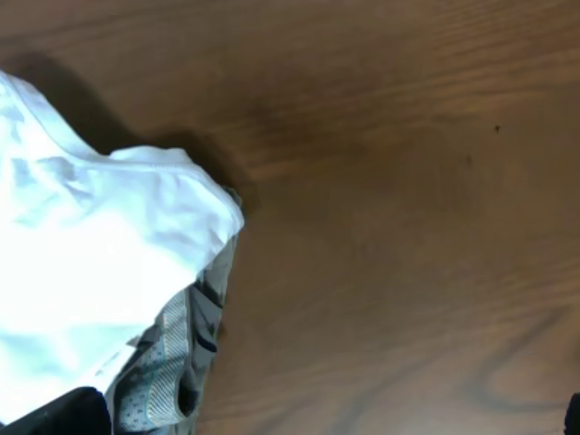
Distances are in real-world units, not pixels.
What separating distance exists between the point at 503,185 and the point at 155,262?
11.23 inches

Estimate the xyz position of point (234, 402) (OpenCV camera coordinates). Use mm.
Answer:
(-44, 150, 397)

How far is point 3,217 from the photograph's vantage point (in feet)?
1.107

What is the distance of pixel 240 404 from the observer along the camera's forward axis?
0.395 metres

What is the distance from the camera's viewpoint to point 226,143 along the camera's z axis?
451 millimetres

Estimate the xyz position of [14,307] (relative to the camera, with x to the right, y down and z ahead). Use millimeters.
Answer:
(-178, 59, 334)

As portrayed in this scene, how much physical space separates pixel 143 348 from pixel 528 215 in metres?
0.319

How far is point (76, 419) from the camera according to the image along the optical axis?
0.087m

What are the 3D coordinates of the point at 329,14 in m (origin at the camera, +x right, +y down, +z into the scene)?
(0.038, -0.192, 0.467)

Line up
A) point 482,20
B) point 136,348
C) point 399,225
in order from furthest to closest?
point 482,20 > point 399,225 > point 136,348

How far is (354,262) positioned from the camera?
408mm

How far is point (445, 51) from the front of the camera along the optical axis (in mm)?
440

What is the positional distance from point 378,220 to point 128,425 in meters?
0.242

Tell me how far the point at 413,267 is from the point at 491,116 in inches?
5.98

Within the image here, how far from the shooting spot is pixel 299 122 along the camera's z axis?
0.446 metres

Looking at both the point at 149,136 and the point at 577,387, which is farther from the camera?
the point at 149,136

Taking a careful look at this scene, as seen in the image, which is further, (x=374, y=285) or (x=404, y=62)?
(x=404, y=62)

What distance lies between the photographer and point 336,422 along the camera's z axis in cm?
38.1

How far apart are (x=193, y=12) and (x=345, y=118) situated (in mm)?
185

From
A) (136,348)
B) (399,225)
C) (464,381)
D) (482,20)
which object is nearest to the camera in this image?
(136,348)

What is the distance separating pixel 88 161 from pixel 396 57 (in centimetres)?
27.6

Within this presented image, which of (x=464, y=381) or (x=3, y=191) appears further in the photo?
(x=464, y=381)

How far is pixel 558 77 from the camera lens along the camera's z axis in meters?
0.418
